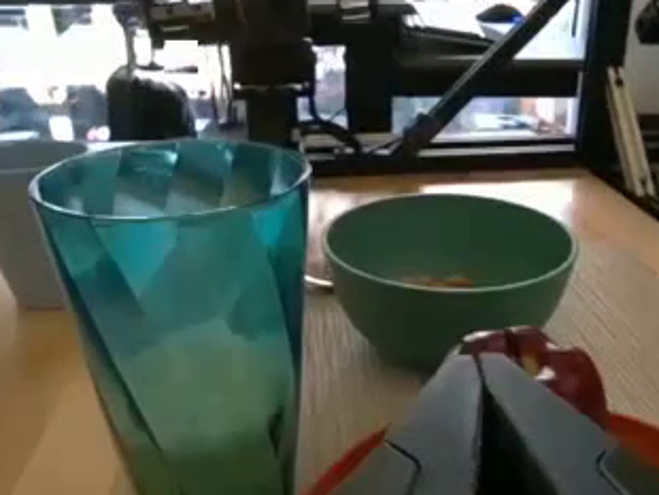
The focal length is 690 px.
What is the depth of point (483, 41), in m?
1.148
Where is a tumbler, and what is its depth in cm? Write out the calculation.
Location: (181, 330)
Edges: (78, 323), (302, 331)
Apparent size = √((302 - 78)² + (331 - 323)²) = 224 px
Physical size ≈ 7.1 cm
Depth = focal length × physical size / apparent size = 690 × 7.1 / 224 = 21.9 cm
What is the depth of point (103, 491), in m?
0.316
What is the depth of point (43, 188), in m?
0.222
